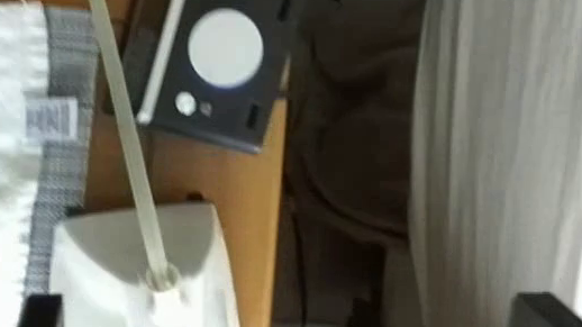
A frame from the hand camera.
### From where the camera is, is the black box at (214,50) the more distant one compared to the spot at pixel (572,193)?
No

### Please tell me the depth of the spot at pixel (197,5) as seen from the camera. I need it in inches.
I'd say 18 inches.

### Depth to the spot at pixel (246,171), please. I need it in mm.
Somewhere near 522 millimetres.

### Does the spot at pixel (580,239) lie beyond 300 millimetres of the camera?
Yes

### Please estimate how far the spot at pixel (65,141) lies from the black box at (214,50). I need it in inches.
Roughly 4 inches in a straight line.

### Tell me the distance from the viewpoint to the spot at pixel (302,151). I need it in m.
Its depth is about 1.08 metres.

